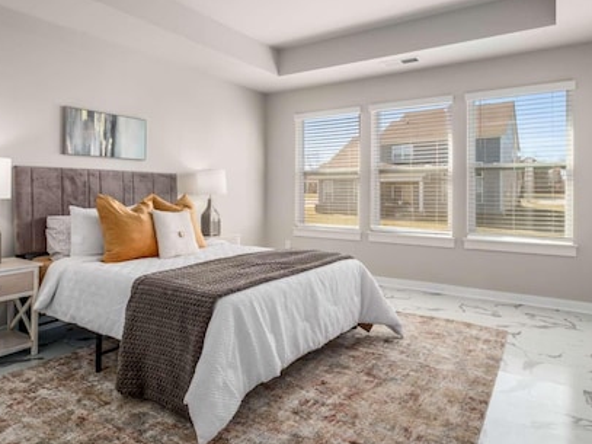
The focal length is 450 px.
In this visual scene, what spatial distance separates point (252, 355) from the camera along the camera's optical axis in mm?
2240

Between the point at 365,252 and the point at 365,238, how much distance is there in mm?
171

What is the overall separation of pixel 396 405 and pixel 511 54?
11.8 feet

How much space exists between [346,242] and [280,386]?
304 centimetres

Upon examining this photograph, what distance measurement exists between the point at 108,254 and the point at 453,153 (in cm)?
351

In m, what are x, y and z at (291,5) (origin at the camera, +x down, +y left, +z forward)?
(-1.85, 0.04, 3.75)

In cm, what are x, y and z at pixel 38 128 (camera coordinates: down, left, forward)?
(-73, 202, 342)

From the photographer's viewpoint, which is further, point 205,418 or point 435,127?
point 435,127

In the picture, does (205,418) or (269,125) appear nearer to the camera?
(205,418)

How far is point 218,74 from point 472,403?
4.03 metres

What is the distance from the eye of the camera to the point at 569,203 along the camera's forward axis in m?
4.24

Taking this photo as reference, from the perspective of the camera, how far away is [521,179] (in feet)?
14.6

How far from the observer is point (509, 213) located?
4.54 meters

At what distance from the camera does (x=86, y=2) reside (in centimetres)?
300

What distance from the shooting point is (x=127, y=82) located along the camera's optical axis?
13.3 feet

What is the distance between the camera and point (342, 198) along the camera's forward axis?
5535mm

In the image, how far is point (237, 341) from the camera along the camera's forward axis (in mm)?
2195

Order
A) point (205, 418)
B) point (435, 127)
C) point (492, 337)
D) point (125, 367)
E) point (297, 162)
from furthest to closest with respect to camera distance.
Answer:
point (297, 162)
point (435, 127)
point (492, 337)
point (125, 367)
point (205, 418)

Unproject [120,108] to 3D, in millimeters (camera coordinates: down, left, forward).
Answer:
(-1045, 1621, 4025)

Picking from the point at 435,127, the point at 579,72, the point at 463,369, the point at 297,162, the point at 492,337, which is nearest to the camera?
the point at 463,369

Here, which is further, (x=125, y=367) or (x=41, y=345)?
(x=41, y=345)

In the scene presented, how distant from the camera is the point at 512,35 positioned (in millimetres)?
3776

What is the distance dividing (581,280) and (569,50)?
6.87ft
